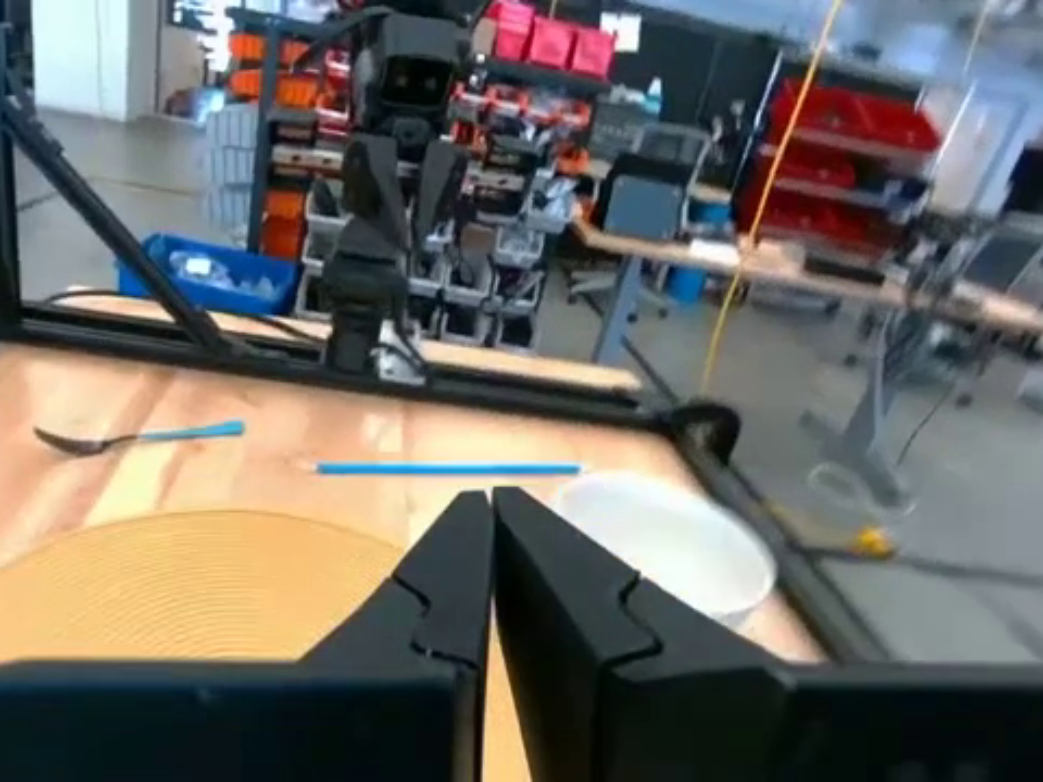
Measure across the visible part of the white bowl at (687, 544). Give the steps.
Actual size: about 15.1 cm
Edges: (583, 478), (766, 595)
Size in pixels = sqrt((766 - 583)^2 + (595 - 478)^2) = 217 px
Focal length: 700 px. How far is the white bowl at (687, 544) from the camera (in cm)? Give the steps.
Depth = focal length * actual size / size in pixels = 700 * 15.1 / 217 = 48.7 cm
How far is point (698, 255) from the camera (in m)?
2.247
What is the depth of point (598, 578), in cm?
7.3
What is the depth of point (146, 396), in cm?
66.3
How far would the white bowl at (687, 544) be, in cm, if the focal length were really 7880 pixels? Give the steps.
Depth = focal length * actual size / size in pixels = 7880 * 15.1 / 217 = 548.3 cm
